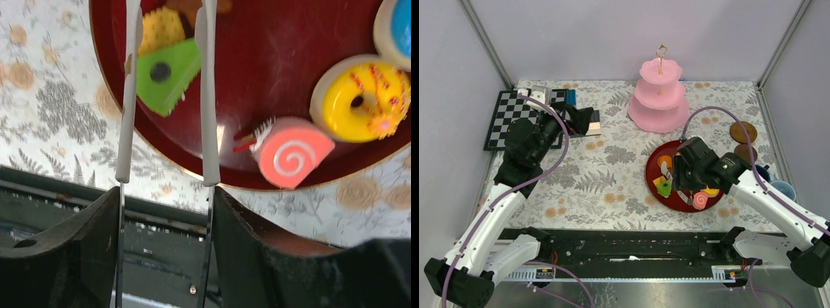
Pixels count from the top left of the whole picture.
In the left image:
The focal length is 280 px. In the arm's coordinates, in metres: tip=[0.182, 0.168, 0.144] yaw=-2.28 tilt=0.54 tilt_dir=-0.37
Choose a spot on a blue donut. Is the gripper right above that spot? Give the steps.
Blue donut: pixel (410, 29)
Going straight down, the gripper lands at: (195, 126)
Error right in the picture ≈ 0.150 m
Error up in the picture ≈ 0.083 m
Picture right, in the arm's axes = (cos(yaw), sin(yaw)) = (cos(-2.28), sin(-2.28)) = (-0.651, -0.759)
Picture up, in the arm's axes = (-sin(yaw), cos(yaw)) = (0.759, -0.651)
Move = error right · picture right + error up · picture up = 0.150 · (-0.651, -0.759) + 0.083 · (0.759, -0.651) = (-0.035, -0.168) m
New position = tip + move = (0.182, 0.168) + (-0.035, -0.168) = (0.147, 0.000) m
Distance to move = √((-0.035)² + (-0.168)²) = 0.172 m
Lined up (within 0.02 m)? 0.172 ≥ 0.02, so no
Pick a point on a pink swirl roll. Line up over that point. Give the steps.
Pink swirl roll: pixel (290, 152)
Going straight down, the gripper lands at: (195, 126)
Error right in the picture ≈ 0.084 m
Error up in the picture ≈ -0.011 m
Picture right, in the arm's axes = (cos(yaw), sin(yaw)) = (cos(-2.28), sin(-2.28)) = (-0.651, -0.759)
Picture up, in the arm's axes = (-sin(yaw), cos(yaw)) = (0.759, -0.651)
Move = error right · picture right + error up · picture up = 0.084 · (-0.651, -0.759) + (-0.011) · (0.759, -0.651) = (-0.063, -0.057) m
New position = tip + move = (0.182, 0.168) + (-0.063, -0.057) = (0.119, 0.111) m
Distance to move = √((-0.063)² + (-0.057)²) = 0.085 m
Lined up before the move (within 0.02 m)? 0.085 ≥ 0.02, so no
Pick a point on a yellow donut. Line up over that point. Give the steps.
Yellow donut: pixel (359, 100)
Going straight down, the gripper lands at: (195, 126)
Error right in the picture ≈ 0.138 m
Error up in the picture ≈ 0.031 m
Picture right, in the arm's axes = (cos(yaw), sin(yaw)) = (cos(-2.28), sin(-2.28)) = (-0.651, -0.759)
Picture up, in the arm's axes = (-sin(yaw), cos(yaw)) = (0.759, -0.651)
Move = error right · picture right + error up · picture up = 0.138 · (-0.651, -0.759) + 0.031 · (0.759, -0.651) = (-0.066, -0.125) m
New position = tip + move = (0.182, 0.168) + (-0.066, -0.125) = (0.116, 0.043) m
Distance to move = √((-0.066)² + (-0.125)²) = 0.141 m
Lined up before the move (within 0.02 m)? 0.141 ≥ 0.02, so no
